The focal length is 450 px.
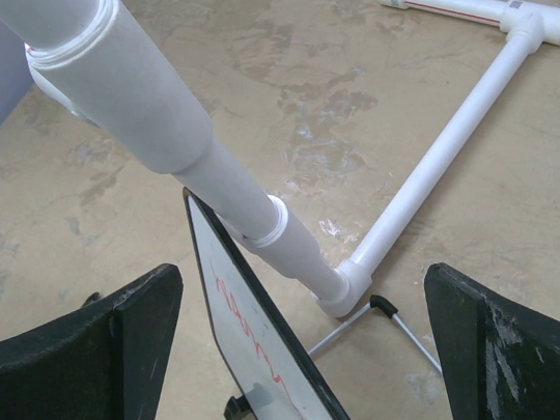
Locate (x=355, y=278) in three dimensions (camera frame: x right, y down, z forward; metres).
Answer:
(0.065, 0.059, 0.384)

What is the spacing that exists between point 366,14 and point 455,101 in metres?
0.194

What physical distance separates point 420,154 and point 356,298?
0.173 m

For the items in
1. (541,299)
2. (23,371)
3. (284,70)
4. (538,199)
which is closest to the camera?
(23,371)

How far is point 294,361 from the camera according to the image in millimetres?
195

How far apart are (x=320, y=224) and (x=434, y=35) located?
271 mm

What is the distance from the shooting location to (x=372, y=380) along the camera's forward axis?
37.2cm

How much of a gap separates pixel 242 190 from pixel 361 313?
0.225 m

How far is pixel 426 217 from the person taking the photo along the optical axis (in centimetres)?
42.3

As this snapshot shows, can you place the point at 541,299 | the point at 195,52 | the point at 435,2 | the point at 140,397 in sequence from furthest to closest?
1. the point at 195,52
2. the point at 435,2
3. the point at 541,299
4. the point at 140,397

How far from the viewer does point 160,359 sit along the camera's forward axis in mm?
130

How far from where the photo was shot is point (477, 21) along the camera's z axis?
504 mm

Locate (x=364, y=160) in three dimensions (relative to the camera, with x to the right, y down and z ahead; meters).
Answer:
(0.091, -0.053, 0.480)

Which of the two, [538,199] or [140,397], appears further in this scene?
[538,199]

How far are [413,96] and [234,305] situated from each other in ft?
1.118

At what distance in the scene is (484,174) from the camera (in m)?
0.422

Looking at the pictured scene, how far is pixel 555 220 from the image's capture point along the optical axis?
1.243 ft

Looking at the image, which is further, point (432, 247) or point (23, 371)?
point (432, 247)

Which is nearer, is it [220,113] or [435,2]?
[435,2]

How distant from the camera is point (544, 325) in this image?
88 mm

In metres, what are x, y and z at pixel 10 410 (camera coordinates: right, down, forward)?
(-0.039, 0.029, 0.066)

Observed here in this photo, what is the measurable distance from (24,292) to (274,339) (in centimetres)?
47.2

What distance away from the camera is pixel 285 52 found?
0.606 metres
